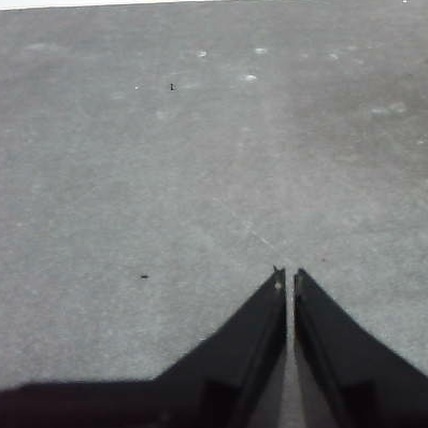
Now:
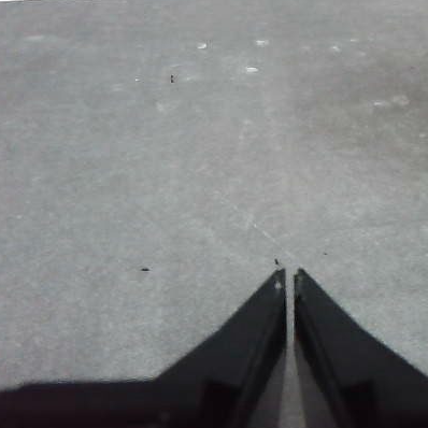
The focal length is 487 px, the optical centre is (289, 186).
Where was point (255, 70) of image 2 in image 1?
[254, 78]
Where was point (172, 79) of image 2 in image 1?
[172, 87]
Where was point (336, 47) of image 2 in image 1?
[334, 55]
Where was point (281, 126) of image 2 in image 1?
[280, 133]
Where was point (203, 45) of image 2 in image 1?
[203, 53]
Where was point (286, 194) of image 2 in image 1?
[285, 201]
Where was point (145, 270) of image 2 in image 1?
[145, 277]
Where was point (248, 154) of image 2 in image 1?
[247, 161]
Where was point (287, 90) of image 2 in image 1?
[286, 98]
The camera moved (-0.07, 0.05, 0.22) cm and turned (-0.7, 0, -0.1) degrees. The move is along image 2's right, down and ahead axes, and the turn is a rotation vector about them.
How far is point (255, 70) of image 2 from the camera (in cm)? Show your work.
In image 1: (254, 78)
Lens distortion: small
Without the rotation = (254, 78) rotated by (0.7, 0, 0.1) degrees = (254, 72)
Shift in y = 72 − 70 = 2 px, too small to triangulate
Depth ≈ 48.0 cm
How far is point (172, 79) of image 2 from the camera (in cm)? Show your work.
In image 1: (172, 87)
Lens distortion: small
Without the rotation = (172, 87) rotated by (0.7, 0, 0.1) degrees = (172, 81)
Shift in y = 81 − 79 = 2 px, too small to triangulate
Depth ≈ 46.2 cm
